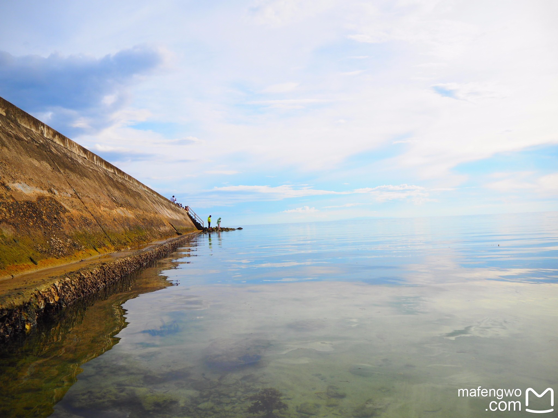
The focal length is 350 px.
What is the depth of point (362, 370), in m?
2.949
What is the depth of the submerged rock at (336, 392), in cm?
259.0
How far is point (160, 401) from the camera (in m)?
2.488
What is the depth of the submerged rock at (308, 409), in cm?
238.5
